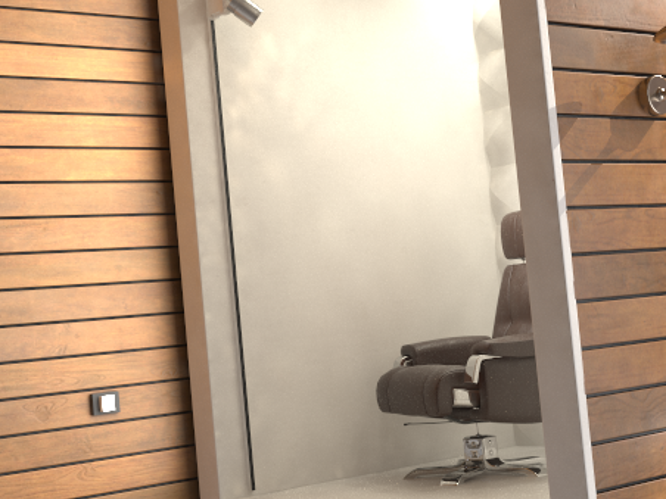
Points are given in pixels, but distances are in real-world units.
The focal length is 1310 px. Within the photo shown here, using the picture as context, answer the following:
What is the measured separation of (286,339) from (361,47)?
1.37m

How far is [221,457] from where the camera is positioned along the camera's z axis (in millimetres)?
5116

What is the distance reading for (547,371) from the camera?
3746 mm

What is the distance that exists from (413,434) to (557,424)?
6.79ft

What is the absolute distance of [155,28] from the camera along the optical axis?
5336mm

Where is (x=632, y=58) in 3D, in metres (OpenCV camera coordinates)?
(0.91, -0.58, 3.97)

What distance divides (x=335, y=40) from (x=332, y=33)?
34mm

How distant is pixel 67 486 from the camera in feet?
16.0

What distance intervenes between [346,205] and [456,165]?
0.70m

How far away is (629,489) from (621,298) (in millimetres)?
554

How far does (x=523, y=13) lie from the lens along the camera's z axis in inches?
148

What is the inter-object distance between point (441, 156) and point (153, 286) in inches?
61.8

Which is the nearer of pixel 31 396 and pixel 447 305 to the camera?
pixel 31 396

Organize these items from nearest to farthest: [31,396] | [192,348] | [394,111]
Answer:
[31,396]
[192,348]
[394,111]

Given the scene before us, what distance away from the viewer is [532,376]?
16.4 feet

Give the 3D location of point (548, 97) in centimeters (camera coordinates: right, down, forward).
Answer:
(61, -43, 371)

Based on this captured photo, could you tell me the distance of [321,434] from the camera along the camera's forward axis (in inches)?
214

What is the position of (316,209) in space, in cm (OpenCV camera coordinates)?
(-7, -17, 553)

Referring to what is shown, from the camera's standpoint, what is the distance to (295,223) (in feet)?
17.9

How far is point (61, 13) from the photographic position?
16.6ft

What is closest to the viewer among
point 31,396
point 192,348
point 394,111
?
point 31,396

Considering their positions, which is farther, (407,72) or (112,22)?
(407,72)
